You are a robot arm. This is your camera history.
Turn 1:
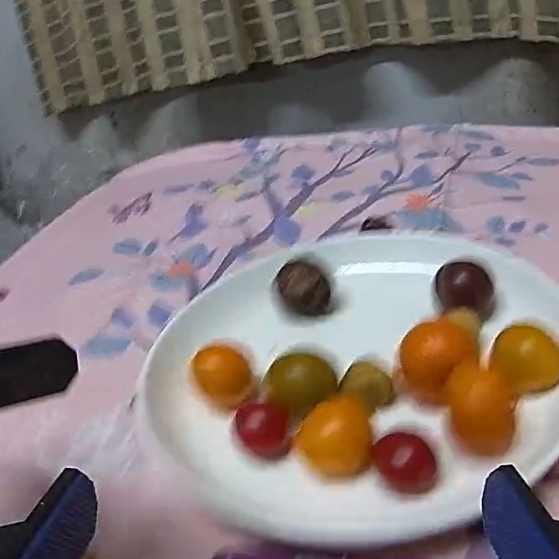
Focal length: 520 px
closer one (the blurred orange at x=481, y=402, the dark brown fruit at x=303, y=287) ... The blurred orange
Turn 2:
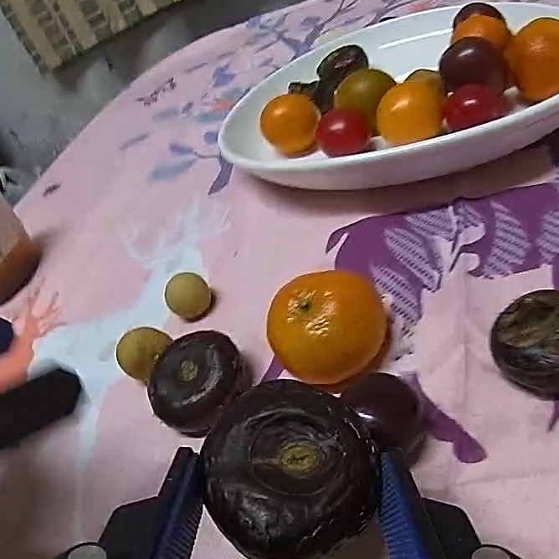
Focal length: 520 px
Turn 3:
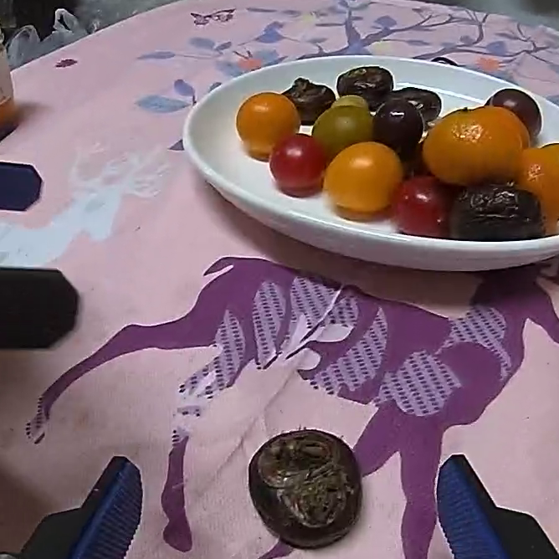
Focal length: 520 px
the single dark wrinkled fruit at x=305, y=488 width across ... 33 mm
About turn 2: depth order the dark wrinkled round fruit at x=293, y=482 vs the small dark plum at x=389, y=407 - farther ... The small dark plum
